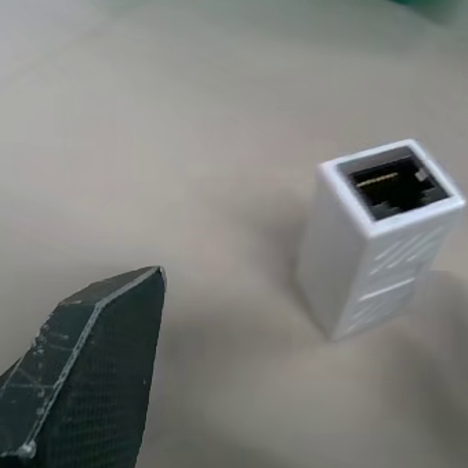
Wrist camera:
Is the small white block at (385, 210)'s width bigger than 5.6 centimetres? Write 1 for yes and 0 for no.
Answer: 0
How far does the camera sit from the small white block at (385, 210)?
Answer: 9.3 centimetres
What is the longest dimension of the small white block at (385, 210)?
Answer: 4.0 centimetres
